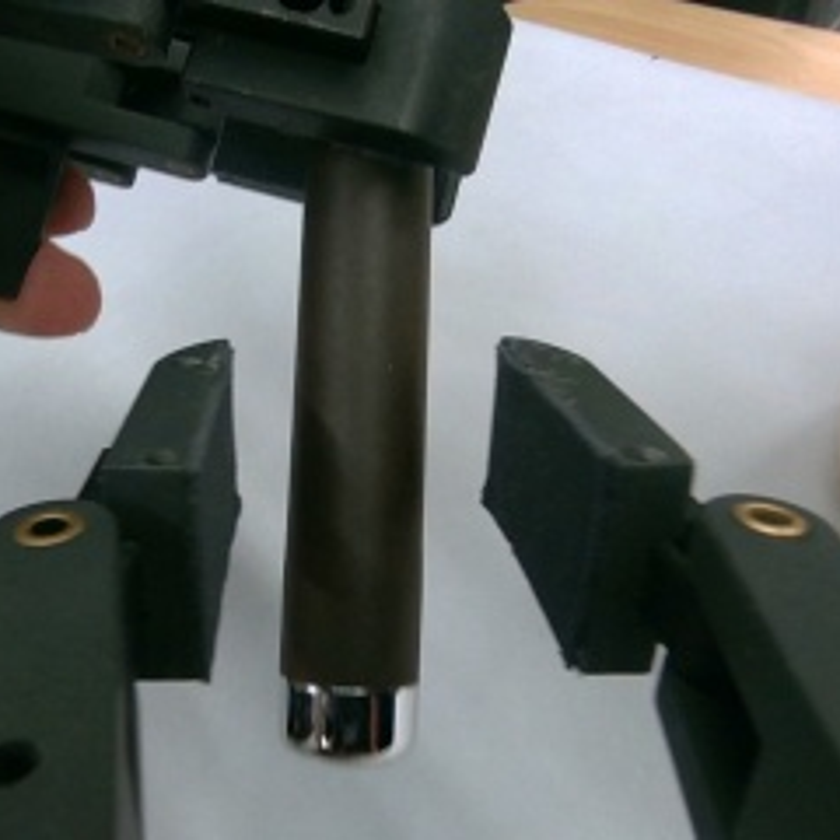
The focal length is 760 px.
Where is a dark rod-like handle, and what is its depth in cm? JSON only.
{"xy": [355, 523], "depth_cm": 10.3}
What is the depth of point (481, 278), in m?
0.270
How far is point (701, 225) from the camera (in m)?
0.270
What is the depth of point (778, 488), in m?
0.195
